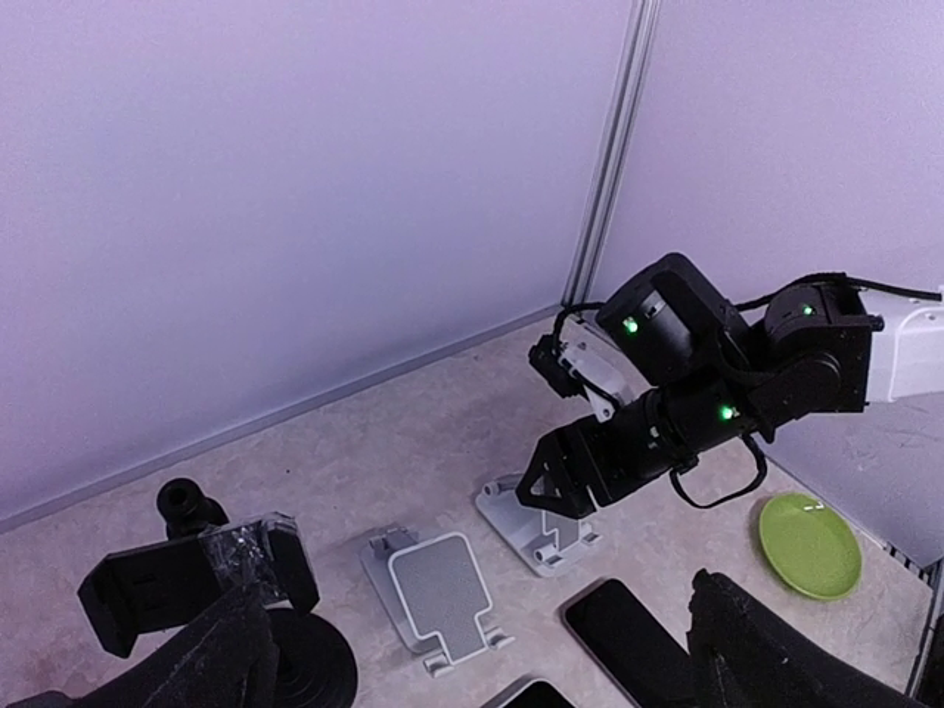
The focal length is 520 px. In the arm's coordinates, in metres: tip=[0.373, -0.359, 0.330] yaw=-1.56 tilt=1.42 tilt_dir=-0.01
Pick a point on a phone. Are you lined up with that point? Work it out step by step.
Phone: pixel (608, 620)
Spot straight below the gripper: below the picture
Error right in the picture ~ 0.161 m
Error up in the picture ~ 0.150 m
Picture right, in the arm's axes = (cos(yaw), sin(yaw)) = (cos(-1.56), sin(-1.56)) = (0.011, -1.000)
Picture up, in the arm's axes = (-sin(yaw), cos(yaw)) = (1.000, 0.011)
Move = error right * picture right + error up * picture up = 0.161 * (0.011, -1.000) + 0.150 * (1.000, 0.011) = (0.152, -0.159) m
New position = tip + move = (0.373, -0.359) + (0.152, -0.159) = (0.525, -0.518) m
Distance to move = sqrt(0.152**2 + (-0.159)**2) = 0.220 m
Lined up (within 0.02 m)? 0.220 >= 0.02, so no
